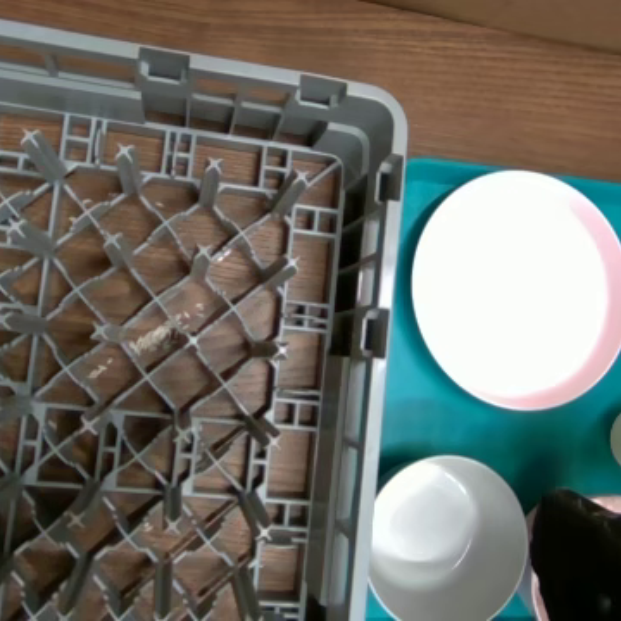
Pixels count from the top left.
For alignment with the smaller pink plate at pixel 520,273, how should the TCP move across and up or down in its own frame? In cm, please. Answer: Shift 20.3cm right and 9.9cm down.
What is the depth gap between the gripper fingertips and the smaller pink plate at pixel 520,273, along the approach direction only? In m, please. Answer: 0.348m ahead.
